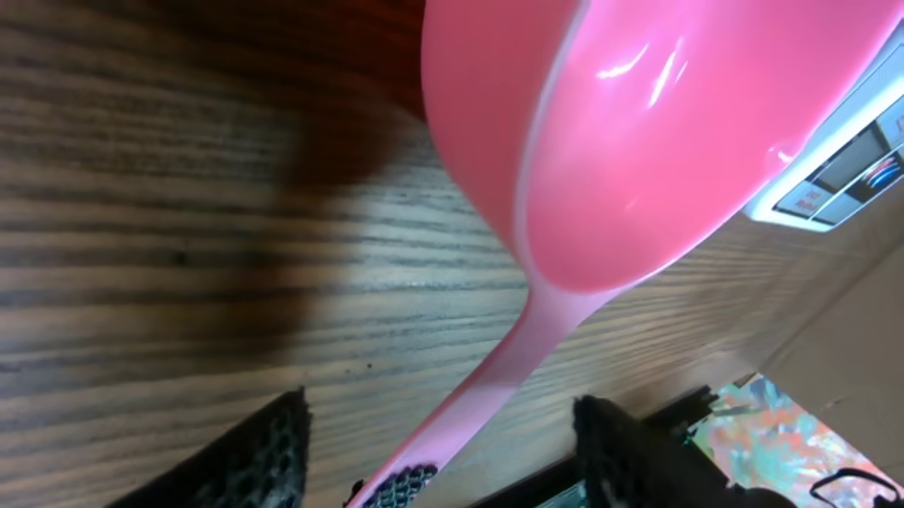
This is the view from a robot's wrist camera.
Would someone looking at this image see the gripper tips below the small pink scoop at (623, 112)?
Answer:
yes
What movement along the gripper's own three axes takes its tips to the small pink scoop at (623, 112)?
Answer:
right by 34mm, up by 58mm, forward by 21mm
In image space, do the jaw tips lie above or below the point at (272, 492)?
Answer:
above
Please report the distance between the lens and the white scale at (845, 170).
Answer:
approx. 175mm
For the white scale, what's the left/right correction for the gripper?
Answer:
right by 152mm
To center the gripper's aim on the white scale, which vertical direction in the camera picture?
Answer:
up
